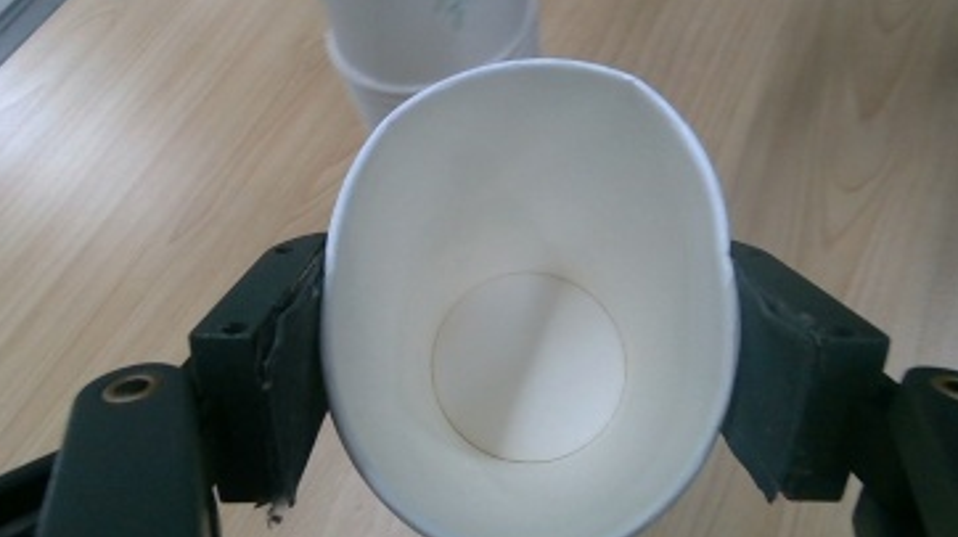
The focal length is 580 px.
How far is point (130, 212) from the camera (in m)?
0.308
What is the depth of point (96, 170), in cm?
32.6
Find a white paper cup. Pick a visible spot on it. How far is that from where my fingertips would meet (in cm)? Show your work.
Where the fingertips would meet: pixel (527, 293), depth ≈ 11.2 cm
White paper cup: pixel (527, 321), depth ≈ 13.7 cm
Forward = object depth - fingertip depth = 13.7 - 11.2 = 2.5 cm
Right of the fingertips ≈ 0.2 cm
Down from the fingertips ≈ 0.7 cm
Distance = √(forward² + right² + down²) = √(2.5² + 0.2² + 0.7²) = 2.6 cm
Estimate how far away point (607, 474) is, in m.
0.099
